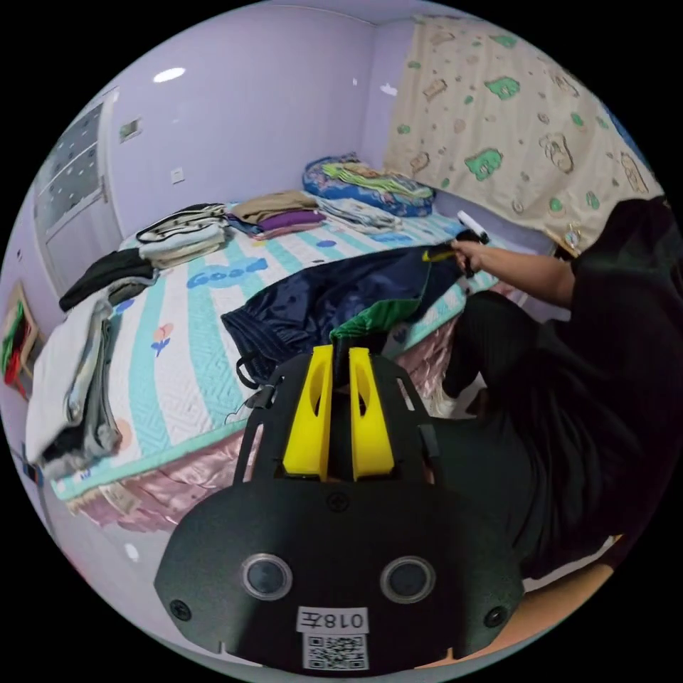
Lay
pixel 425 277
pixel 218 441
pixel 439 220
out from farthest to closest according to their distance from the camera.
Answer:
pixel 439 220, pixel 425 277, pixel 218 441

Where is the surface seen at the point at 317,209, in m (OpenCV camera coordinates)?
(-0.168, -0.863, 1.076)

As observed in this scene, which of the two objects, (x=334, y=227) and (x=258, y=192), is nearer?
(x=334, y=227)

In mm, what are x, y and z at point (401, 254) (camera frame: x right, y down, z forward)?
(274, -446, 877)

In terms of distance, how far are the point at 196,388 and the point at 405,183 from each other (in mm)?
2040

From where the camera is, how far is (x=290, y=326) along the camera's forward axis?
486 millimetres

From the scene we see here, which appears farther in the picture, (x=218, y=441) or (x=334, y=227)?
(x=334, y=227)

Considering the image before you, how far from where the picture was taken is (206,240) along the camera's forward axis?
751 millimetres

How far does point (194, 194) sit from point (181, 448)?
235.6 cm

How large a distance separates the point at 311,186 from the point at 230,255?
63.81 inches

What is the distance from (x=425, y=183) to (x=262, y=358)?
2.11m

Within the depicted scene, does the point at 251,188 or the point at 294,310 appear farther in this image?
the point at 251,188

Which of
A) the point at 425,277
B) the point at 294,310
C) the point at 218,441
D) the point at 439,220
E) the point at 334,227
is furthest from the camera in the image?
the point at 439,220

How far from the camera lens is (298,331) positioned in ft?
1.56

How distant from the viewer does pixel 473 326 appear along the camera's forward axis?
682 mm

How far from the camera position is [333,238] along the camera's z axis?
98.3 cm

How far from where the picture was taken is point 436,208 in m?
1.62

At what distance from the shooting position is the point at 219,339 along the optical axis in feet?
1.49

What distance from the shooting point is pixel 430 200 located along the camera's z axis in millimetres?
1542

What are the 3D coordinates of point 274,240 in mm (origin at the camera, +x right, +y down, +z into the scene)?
(-361, -558, 920)

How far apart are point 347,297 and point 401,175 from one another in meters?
1.94

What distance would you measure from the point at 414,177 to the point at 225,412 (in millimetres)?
2340

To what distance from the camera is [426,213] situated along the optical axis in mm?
1587
